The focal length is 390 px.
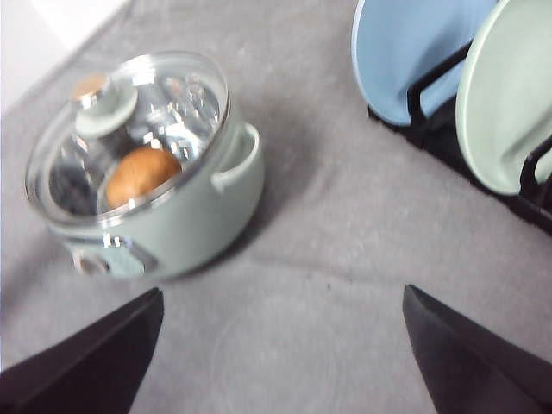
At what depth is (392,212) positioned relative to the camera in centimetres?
44.1

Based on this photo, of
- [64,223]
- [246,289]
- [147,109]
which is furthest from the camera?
[147,109]

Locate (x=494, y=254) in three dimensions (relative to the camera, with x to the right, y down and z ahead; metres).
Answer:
(0.208, 0.047, 0.387)

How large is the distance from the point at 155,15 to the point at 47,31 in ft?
0.772

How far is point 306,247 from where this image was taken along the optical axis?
44.3 centimetres

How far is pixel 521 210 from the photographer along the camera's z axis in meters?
0.392

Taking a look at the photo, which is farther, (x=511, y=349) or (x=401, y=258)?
(x=401, y=258)

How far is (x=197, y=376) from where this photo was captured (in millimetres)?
392

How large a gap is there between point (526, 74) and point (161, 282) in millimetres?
445

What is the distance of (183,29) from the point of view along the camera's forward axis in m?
0.796

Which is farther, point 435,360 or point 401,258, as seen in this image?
point 401,258

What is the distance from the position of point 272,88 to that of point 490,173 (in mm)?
363

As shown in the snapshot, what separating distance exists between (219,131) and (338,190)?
6.62 inches

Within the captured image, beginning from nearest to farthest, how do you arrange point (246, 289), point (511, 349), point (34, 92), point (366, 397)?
1. point (511, 349)
2. point (366, 397)
3. point (246, 289)
4. point (34, 92)

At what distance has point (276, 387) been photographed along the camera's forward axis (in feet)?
1.204

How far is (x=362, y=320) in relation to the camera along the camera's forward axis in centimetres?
38.1

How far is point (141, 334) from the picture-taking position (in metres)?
0.107

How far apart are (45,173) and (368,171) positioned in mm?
377

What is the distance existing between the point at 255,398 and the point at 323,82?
0.443 metres

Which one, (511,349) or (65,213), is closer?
(511,349)

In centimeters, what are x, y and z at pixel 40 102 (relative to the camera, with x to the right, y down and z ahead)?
(-48.4, -20.7, 78.2)

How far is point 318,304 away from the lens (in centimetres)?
40.1

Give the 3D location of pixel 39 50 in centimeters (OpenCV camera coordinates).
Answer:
(-52.4, -33.4, 83.8)
